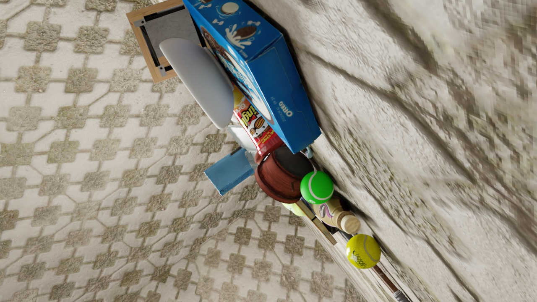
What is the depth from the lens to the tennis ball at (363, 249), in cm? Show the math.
Edges: (345, 251), (381, 251)
Physical size across the view ≈ 6.8 cm
Size in the image = 381 − 345 = 36 px
Focal length ≈ 380 px
Depth = focal length × physical size ÷ size in the image = 380 × 6.8 ÷ 36 = 71.8 cm
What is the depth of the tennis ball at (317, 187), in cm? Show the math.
Edges: (300, 187), (333, 187)
Physical size across the view ≈ 6.6 cm
Size in the image = 333 − 300 = 33 px
Depth = focal length × physical size ÷ size in the image = 380 × 6.6 ÷ 33 = 76.0 cm
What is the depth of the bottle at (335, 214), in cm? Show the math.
Edges: (311, 205), (360, 228)
Physical size across the view ≈ 10.8 cm
Size in the image = √((360 − 311)² + (228 − 205)²) = 54 px
Depth = focal length × physical size ÷ size in the image = 380 × 10.8 ÷ 54 = 76.0 cm
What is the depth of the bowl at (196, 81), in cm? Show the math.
Edges: (166, 39), (228, 125)
Physical size across the view ≈ 18.3 cm
Size in the image = √((228 − 166)² + (125 − 39)²) = 106 px
Depth = focal length × physical size ÷ size in the image = 380 × 18.3 ÷ 106 = 65.6 cm
